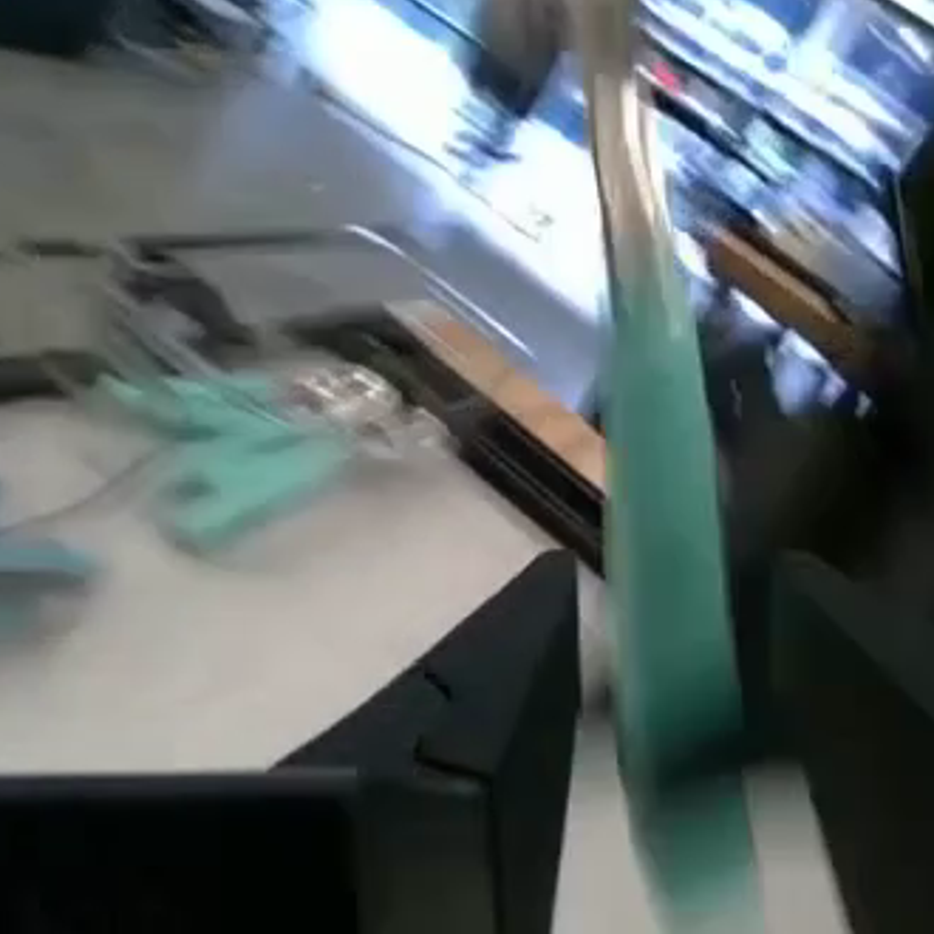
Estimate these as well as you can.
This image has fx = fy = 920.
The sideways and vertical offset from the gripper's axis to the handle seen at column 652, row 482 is 0.1 in left and 0.5 in up.
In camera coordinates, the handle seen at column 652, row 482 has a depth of 4.2 in.
